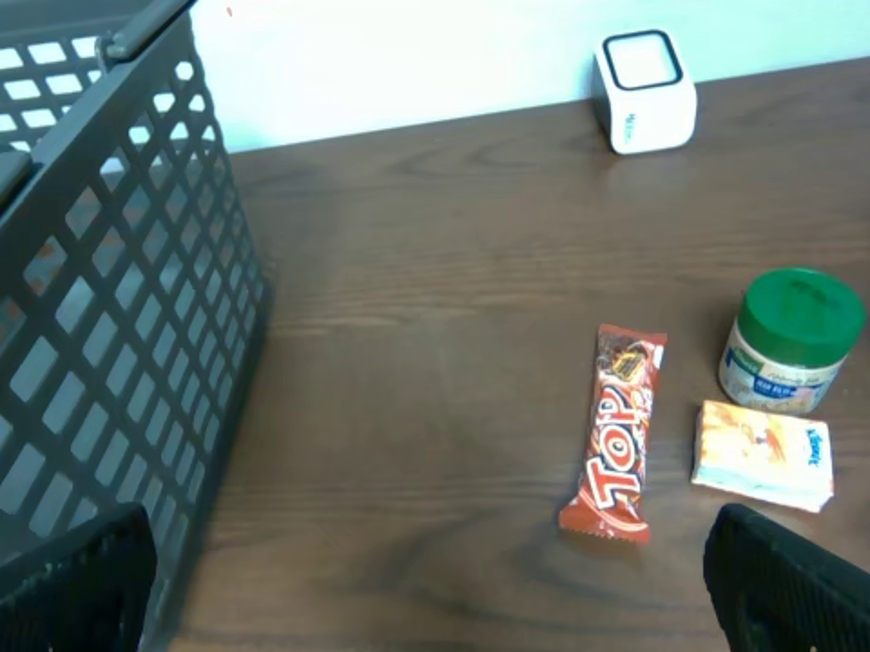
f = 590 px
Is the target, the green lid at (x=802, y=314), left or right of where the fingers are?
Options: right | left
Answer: right
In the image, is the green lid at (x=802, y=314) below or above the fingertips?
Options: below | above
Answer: above
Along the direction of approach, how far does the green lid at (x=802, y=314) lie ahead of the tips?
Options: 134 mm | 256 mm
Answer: 256 mm
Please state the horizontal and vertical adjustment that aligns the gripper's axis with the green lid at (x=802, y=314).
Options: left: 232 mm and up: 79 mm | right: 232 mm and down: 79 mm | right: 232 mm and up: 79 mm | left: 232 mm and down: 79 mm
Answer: right: 232 mm and down: 79 mm
